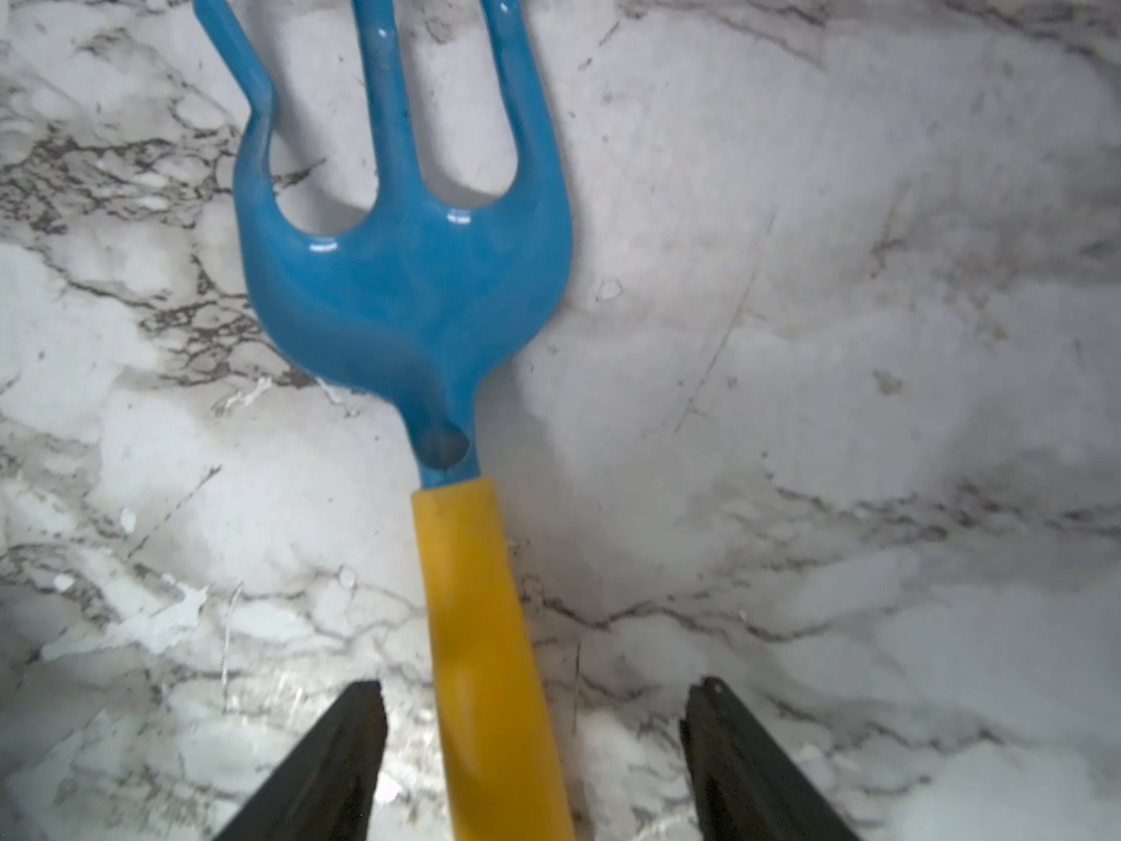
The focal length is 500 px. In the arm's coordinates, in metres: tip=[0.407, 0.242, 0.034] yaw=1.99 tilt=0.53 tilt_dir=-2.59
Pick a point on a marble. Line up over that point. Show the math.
Marble: pixel (871, 449)
Spot straight below the gripper: (538, 703)
Error right in the image ≈ 0.073 m
Error up in the image ≈ 0.048 m
Image right, in the arm's axes = (cos(yaw), sin(yaw)) = (cos(1.99), sin(1.99)) = (-0.407, 0.913)
Image up, in the arm's axes = (-sin(yaw), cos(yaw)) = (-0.913, -0.407)
Move = error right × image right + error up × image up = 0.073 × (-0.407, 0.913) + 0.048 × (-0.913, -0.407) = (-0.074, 0.047) m
Target = tip + move = (0.407, 0.242) + (-0.074, 0.047) = (0.333, 0.289) m
Distance to move = √((-0.074)² + 0.047²) = 0.088 m
Lined up to begin with (within 0.02 m)? 0.088 ≥ 0.02, so no
